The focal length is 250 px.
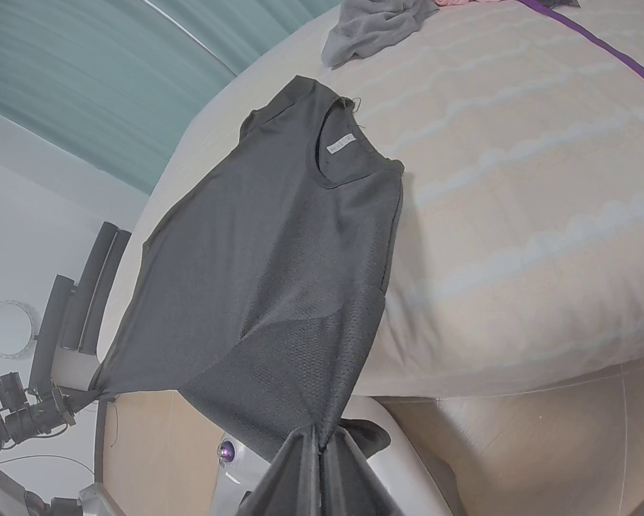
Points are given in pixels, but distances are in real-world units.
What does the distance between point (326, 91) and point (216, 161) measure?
317 millimetres

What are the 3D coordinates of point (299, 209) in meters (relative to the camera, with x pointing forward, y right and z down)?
(0.240, -0.022, -0.047)

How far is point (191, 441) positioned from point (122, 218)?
2222 millimetres

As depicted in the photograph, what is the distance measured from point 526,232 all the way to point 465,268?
0.153ft

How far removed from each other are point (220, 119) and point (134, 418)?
1.88 meters

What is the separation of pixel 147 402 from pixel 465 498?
1.72 m

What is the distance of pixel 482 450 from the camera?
320 millimetres

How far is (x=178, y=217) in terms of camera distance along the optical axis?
517 mm

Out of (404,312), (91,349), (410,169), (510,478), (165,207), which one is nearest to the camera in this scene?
(404,312)

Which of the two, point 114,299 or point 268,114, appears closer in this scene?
point 268,114

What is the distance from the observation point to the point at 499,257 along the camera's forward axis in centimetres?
13.7

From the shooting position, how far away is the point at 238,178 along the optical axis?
383 millimetres

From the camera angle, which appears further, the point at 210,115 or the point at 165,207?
the point at 210,115

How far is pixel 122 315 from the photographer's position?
0.55 meters

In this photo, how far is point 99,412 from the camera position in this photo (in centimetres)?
148.0

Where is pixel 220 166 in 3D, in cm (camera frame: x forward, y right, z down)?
(47.5, -20.2, -19.0)

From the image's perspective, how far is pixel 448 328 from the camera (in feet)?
0.47

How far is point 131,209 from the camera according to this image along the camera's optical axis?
2.13 meters

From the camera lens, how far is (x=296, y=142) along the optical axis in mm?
317

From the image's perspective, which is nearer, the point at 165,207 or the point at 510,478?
the point at 510,478

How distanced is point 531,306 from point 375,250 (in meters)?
0.10

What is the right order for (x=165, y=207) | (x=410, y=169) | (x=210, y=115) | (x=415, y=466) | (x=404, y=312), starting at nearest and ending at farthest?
(x=404, y=312) < (x=410, y=169) < (x=415, y=466) < (x=165, y=207) < (x=210, y=115)

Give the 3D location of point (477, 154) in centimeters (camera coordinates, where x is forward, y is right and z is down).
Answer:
(17.7, 12.3, -8.7)
